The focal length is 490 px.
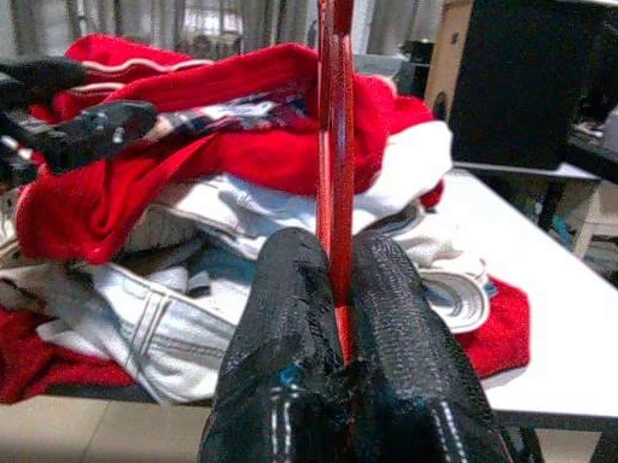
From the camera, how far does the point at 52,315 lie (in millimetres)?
324

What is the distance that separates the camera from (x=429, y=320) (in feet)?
0.22

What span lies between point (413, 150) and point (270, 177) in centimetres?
10.2

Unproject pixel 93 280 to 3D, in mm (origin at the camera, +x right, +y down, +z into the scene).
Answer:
(-135, 30, 299)

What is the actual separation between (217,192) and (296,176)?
0.06 meters

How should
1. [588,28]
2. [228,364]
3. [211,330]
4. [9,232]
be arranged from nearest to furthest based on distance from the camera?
1. [228,364]
2. [211,330]
3. [9,232]
4. [588,28]

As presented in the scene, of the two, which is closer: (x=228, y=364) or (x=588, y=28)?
(x=228, y=364)

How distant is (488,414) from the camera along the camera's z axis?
58 millimetres

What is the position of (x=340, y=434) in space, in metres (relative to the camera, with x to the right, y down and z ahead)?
(0.004, 0.024, 0.059)

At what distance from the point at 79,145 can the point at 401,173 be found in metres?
0.20

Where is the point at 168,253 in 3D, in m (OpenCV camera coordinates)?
(-0.105, 0.017, 0.360)

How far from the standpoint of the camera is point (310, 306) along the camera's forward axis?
6.8 centimetres

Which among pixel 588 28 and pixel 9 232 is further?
pixel 588 28

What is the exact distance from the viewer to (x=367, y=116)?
31.9cm

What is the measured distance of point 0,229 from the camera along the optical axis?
36.5cm

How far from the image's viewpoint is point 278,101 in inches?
14.55

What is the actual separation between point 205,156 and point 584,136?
104.1 cm

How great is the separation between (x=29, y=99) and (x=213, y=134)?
122 mm

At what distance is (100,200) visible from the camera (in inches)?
11.24

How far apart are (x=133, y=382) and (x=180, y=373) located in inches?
1.33

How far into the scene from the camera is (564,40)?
904mm

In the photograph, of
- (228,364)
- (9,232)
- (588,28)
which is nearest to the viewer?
(228,364)
